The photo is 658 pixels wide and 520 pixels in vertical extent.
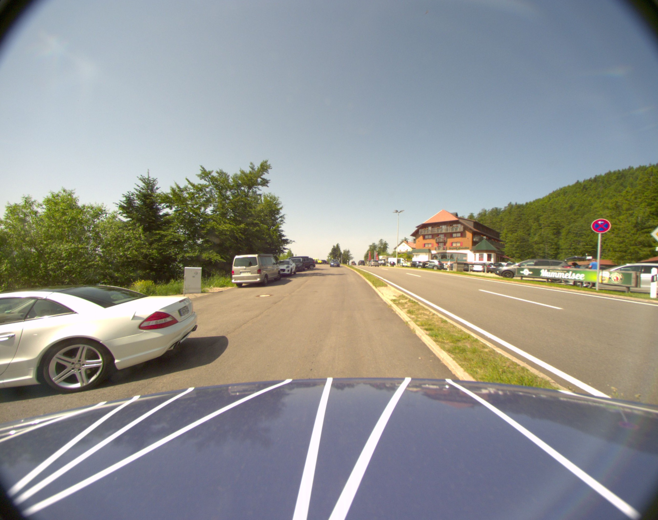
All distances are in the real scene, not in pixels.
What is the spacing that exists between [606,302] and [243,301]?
1377 centimetres

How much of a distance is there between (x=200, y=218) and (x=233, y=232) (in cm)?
225

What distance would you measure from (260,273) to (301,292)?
11.3ft

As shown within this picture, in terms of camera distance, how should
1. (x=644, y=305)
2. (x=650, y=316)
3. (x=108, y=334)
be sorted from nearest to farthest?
(x=108, y=334) → (x=650, y=316) → (x=644, y=305)

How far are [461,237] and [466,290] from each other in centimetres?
7086

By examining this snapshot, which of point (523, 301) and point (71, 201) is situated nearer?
point (523, 301)

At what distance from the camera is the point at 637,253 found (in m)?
41.6

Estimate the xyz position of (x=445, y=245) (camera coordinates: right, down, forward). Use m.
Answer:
(37.78, -5.74, 76.04)

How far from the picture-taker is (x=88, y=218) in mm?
12957

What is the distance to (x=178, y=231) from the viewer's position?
741 inches

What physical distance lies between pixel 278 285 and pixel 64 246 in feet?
34.0

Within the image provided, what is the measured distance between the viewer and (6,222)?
1223 centimetres

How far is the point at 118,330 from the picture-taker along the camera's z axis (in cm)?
301

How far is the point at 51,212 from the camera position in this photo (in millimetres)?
11472

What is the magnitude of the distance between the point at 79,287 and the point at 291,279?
491 inches

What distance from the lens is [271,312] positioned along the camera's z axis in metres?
7.49

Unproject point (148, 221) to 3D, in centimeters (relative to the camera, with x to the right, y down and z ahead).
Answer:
(-1290, -290, 1644)

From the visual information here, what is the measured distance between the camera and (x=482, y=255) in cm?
7681

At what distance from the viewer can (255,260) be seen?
13621mm

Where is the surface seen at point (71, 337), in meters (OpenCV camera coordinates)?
(-3.18, 0.91, 2.84)

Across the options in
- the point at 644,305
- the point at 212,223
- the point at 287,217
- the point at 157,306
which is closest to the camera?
the point at 157,306

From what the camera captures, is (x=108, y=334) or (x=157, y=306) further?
(x=157, y=306)
